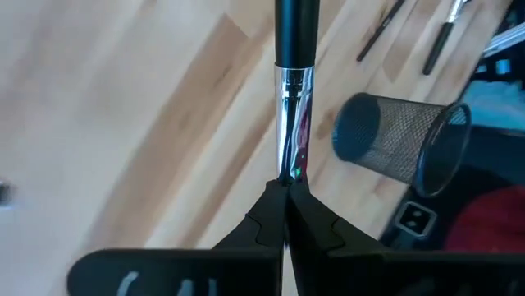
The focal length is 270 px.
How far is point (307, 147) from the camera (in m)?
0.098
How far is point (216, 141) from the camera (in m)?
0.206
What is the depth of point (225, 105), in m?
0.202
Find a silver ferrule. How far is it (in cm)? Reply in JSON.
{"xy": [294, 79], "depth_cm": 8.2}
